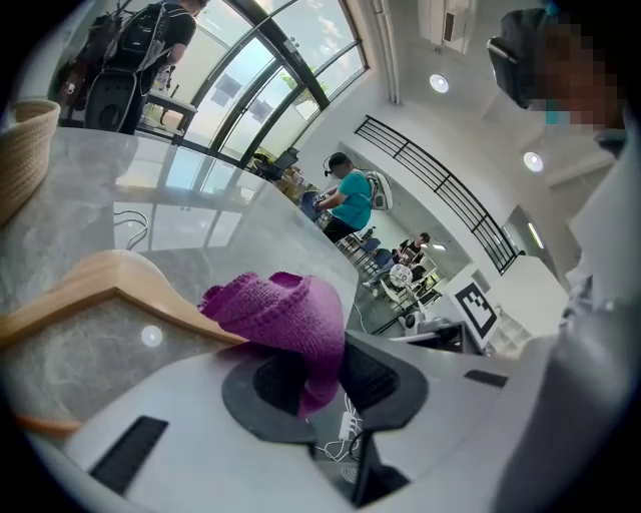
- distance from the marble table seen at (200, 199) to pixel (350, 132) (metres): 5.64
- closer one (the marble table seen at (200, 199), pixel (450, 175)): marble table seen at (200, 199)
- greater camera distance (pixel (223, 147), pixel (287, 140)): pixel (287, 140)
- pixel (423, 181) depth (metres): 3.51
